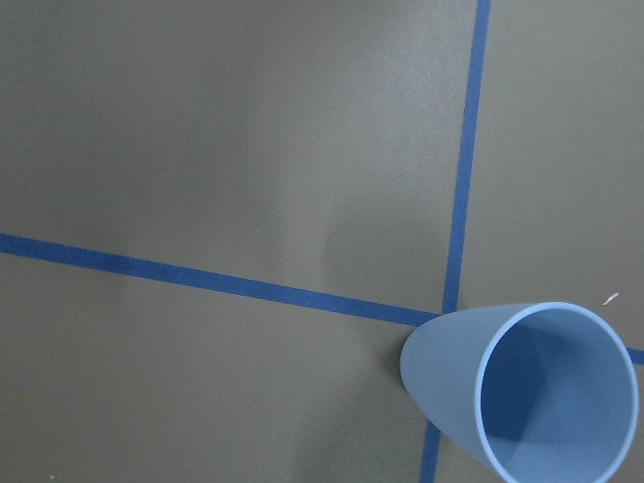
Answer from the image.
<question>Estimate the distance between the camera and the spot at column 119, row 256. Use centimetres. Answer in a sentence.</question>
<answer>Looking through the camera, the spot at column 119, row 256 is about 25.8 centimetres away.</answer>
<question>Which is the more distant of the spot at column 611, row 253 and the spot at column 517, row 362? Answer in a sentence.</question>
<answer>Checking the spot at column 611, row 253 against the spot at column 517, row 362, the farther from the camera turns out to be the spot at column 611, row 253.</answer>
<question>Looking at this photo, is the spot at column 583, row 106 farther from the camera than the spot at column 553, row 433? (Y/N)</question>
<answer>Y.</answer>
